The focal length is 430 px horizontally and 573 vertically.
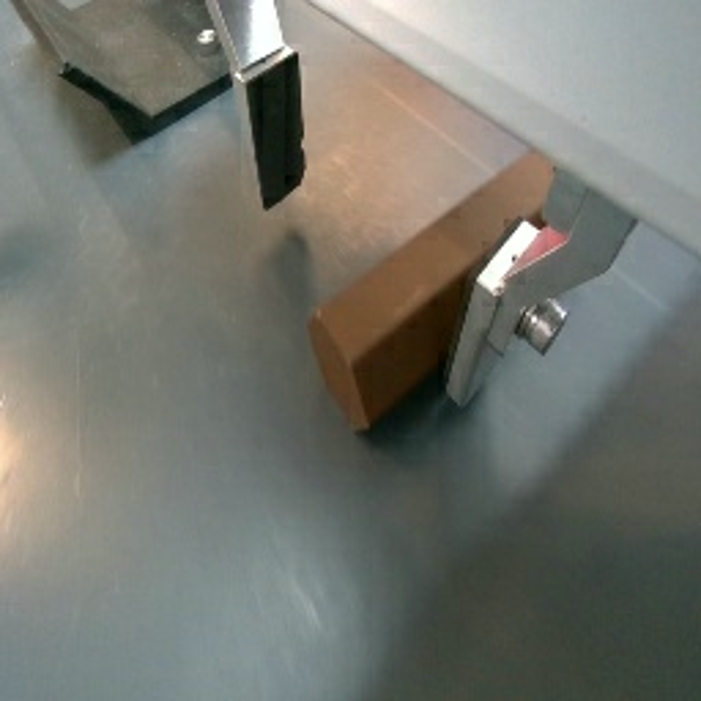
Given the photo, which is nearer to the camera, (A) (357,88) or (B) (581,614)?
(B) (581,614)

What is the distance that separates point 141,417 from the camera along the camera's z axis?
141 millimetres

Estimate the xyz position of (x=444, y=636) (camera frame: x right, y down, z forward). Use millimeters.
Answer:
(26, 55, 108)

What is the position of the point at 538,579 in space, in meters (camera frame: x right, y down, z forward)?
(0.052, 0.046, 0.113)

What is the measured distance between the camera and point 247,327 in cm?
15.6

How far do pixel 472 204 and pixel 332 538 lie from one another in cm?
9.5

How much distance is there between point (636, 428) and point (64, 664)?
169 millimetres

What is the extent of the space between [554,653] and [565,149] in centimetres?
9.2

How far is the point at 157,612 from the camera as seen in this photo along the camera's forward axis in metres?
0.115

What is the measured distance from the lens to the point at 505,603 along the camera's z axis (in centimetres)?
11.1

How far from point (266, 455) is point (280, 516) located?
0.051 ft

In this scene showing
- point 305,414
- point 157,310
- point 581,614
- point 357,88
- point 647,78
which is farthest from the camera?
point 357,88

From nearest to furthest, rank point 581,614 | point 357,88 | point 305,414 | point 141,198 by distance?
1. point 581,614
2. point 305,414
3. point 141,198
4. point 357,88

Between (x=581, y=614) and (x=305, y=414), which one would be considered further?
(x=305, y=414)

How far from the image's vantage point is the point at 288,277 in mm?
165

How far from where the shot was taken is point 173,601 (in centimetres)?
11.6

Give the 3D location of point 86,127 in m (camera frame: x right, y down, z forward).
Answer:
(-0.132, -0.086, 0.218)

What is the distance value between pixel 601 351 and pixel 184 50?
0.762 feet

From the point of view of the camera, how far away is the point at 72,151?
0.686ft

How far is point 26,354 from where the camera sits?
0.156m

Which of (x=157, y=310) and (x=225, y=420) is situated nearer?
(x=225, y=420)

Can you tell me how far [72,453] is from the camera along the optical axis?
0.137m

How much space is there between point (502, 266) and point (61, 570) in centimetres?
13.8
